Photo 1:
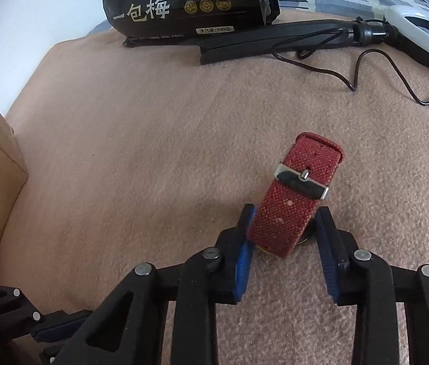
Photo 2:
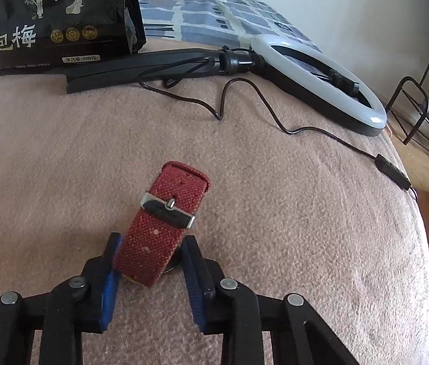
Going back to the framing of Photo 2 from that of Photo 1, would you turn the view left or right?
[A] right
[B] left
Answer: [A]
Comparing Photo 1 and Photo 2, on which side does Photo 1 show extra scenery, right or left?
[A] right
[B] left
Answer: [B]
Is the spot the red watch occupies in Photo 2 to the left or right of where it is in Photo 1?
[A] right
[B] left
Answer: [B]
